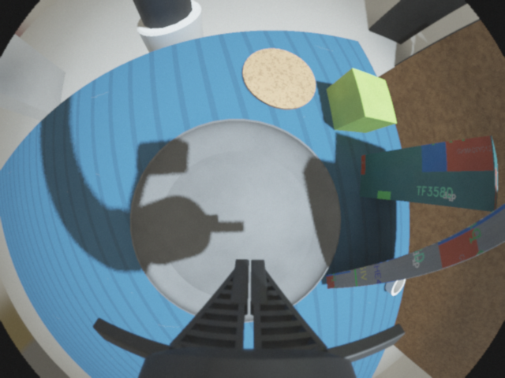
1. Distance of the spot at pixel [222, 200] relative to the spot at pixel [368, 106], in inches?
6.7 inches.
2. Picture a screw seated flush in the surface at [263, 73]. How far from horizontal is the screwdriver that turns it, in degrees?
90°.
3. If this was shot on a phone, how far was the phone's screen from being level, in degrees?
9°.
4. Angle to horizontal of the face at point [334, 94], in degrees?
90°.
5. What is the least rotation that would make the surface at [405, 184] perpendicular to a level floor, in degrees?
0°.
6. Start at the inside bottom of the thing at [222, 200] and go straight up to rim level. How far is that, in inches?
0.5 inches.
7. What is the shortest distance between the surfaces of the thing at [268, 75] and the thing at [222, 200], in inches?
1.2 inches.
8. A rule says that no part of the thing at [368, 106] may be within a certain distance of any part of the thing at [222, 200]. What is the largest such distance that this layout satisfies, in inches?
2.0 inches.
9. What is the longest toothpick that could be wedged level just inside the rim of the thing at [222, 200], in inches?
8.5 inches.
